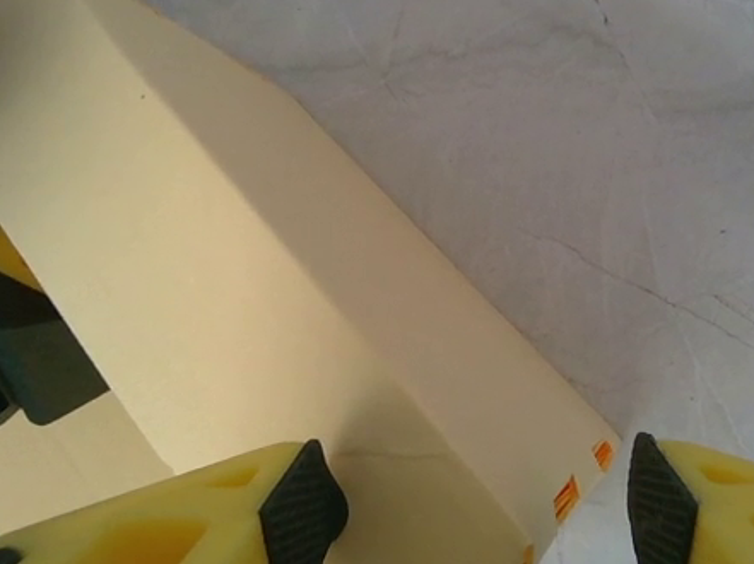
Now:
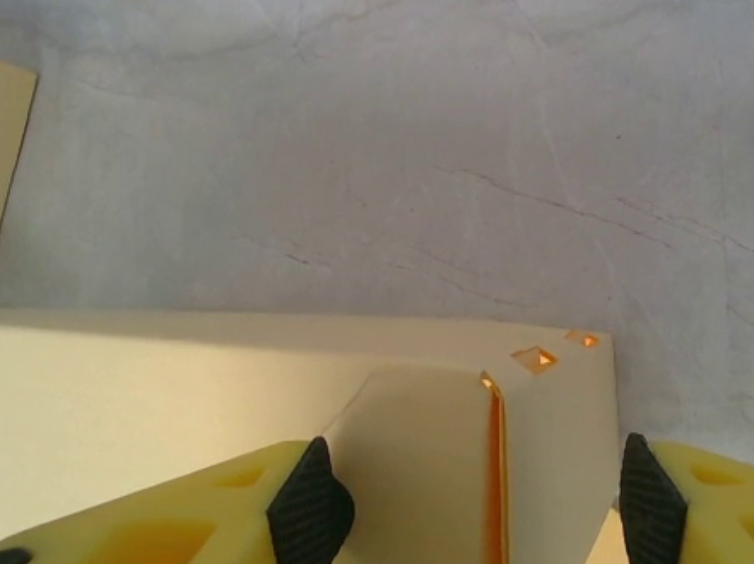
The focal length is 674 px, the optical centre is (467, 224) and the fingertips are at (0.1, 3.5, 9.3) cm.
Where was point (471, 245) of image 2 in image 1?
[550, 317]
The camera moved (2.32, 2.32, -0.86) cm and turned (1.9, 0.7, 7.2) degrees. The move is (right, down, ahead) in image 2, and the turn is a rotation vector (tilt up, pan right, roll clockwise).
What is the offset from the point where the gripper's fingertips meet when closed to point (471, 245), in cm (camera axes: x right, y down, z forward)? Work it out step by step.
Match in image 1: (550, 317)
Lens distortion: small
With the camera's turn undone = (550, 317) rotated by (-1.9, -0.7, -7.2) degrees = (554, 329)
Disparity in y = 329 − 245 = 84 px
Pixels from centre = 329 − 224 = 105 px
Depth = (focal length × move down − pixels from centre × move ahead) / disparity = (674 × 2.32 − 105 × (-0.86)) / 84 = (1563.68 − (-90.3)) / 84 = 1653.98 / 84 = 19.7 cm
Right of the camera = (x − centre x) × depth / focal length = (471 − 467) × 19.7 / 674 = 0.1 cm
Down from the camera = (y − centre y) × depth / focal length = (245 − 224) × 19.7 / 674 = 0.6 cm
From the fingertips = (right, down, depth) − fingertips = (0.1, 0.6, 19.7) − (0.1, 3.5, 9.3) = (0.0, -2.9, 10.4) cm
Would closing now pinch that exact spot? no
